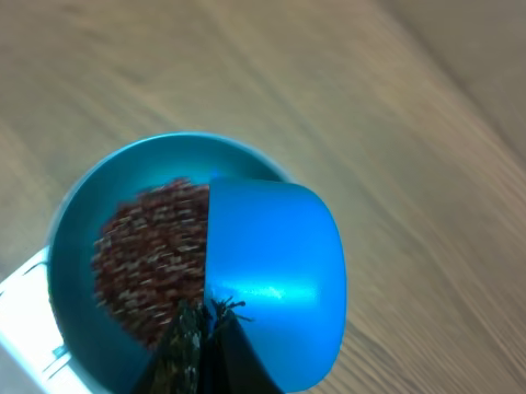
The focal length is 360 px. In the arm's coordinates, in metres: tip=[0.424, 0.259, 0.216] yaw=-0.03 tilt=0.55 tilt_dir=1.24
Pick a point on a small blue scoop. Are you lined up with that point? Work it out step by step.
Small blue scoop: at (277, 278)
Going straight down, the gripper lands at: (173, 265)
Error right in the picture ~ 0.021 m
Error up in the picture ~ 0.011 m, ignoring height (the point only appears below the landing spot because of the viewpoint)
Picture right, in the arm's axes = (cos(yaw), sin(yaw)) = (cos(-0.03), sin(-0.03)) = (1.000, -0.030)
Picture up, in the arm's axes = (-sin(yaw), cos(yaw)) = (0.030, 1.000)
Move = error right * picture right + error up * picture up = 0.021 * (1.000, -0.030) + 0.011 * (0.030, 1.000) = (0.021, 0.010) m
Goal = tip + move = (0.424, 0.259) + (0.021, 0.010) = (0.445, 0.269) m
Length of the move = sqrt(0.021**2 + 0.010**2) = 0.023 m
Lined up (within 0.02 m)? 0.023 >= 0.02, so no
